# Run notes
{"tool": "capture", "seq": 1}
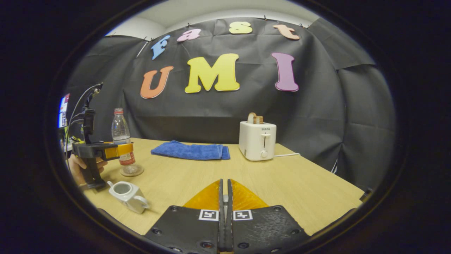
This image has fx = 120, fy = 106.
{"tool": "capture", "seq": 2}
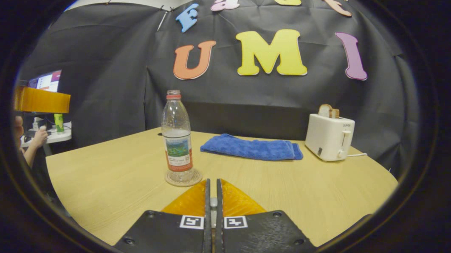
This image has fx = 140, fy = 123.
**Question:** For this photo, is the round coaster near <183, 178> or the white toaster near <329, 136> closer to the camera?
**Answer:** the round coaster

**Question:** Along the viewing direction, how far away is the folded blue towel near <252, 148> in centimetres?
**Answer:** 51.0 cm

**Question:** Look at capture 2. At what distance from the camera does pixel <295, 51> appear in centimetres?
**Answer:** 56.0 cm

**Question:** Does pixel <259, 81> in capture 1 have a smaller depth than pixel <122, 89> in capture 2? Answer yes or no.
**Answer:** yes

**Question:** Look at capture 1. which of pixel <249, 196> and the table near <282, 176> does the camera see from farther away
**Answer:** the table near <282, 176>

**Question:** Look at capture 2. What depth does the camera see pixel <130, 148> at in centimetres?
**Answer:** 49.1 cm

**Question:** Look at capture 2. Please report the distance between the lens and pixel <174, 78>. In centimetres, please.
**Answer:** 92.0 cm

